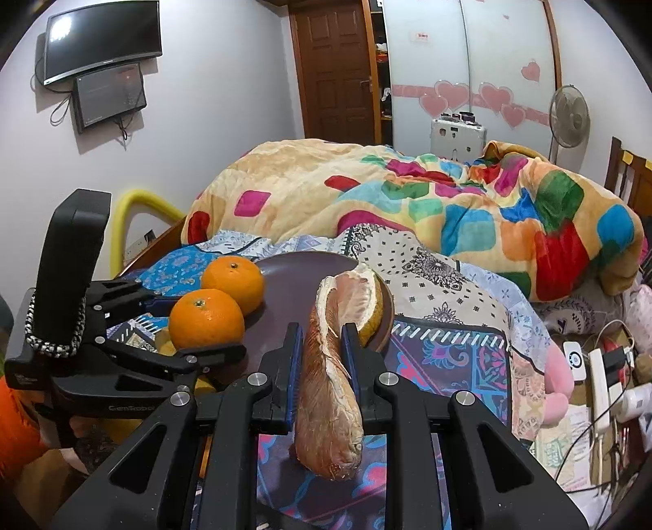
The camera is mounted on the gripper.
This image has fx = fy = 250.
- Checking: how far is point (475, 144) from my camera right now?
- Approximately 1.195m.
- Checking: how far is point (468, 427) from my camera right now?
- Approximately 0.049m.
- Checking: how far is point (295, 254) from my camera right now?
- Approximately 0.320m.
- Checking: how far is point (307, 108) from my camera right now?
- Approximately 2.338m.
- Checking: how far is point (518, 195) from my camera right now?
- Approximately 0.510m.
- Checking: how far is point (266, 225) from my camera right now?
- Approximately 0.546m.
